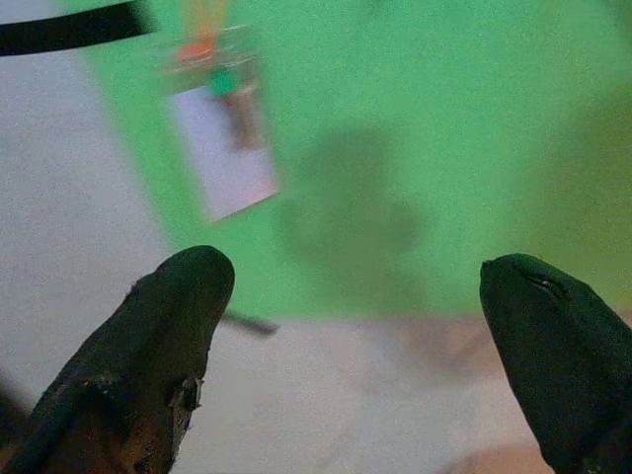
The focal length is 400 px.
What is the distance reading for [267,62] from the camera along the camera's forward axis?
226mm

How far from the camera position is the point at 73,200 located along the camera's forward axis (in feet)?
0.95

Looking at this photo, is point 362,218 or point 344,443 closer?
point 362,218

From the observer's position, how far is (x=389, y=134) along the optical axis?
25.1 cm

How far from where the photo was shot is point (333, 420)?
0.46 meters

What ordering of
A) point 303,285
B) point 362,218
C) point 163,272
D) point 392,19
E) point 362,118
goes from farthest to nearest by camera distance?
point 303,285
point 362,218
point 362,118
point 392,19
point 163,272

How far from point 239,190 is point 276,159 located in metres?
0.03

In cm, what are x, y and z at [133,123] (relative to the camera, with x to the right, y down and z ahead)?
(-11.5, -7.0, 25.0)

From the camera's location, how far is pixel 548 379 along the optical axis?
7.1cm

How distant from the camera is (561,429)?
0.07 meters

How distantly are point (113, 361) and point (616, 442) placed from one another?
0.08 metres

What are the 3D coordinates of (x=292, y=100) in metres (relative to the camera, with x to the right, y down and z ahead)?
(-0.016, -0.081, 0.239)

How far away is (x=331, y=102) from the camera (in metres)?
0.24

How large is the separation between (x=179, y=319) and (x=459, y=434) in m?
0.49

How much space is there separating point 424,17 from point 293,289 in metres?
0.22

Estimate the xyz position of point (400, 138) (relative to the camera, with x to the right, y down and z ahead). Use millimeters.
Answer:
(51, -61, 252)

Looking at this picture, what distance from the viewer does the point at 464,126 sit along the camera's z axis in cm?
24.6

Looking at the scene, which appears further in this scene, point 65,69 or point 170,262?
point 65,69

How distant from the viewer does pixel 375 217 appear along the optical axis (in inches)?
11.33

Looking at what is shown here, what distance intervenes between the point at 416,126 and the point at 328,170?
6.2 centimetres

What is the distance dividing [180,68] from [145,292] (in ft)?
0.62

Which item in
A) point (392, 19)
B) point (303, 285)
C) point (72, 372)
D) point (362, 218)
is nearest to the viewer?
point (72, 372)

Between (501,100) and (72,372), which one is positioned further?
(501,100)
